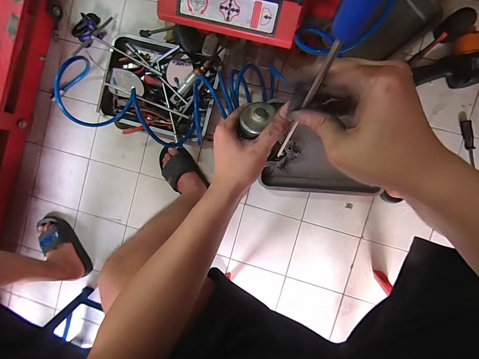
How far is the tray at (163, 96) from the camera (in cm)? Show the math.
Endpoints: (104, 77), (214, 103)
Real size ≈ 38.0 cm
Size in the image = sqrt((214 - 104)^2 + (103 - 77)^2) = 113 px
Focal length ≈ 240 px
Depth = focal length * real size / size in the image = 240 * 38.0 / 113 = 80.7 cm
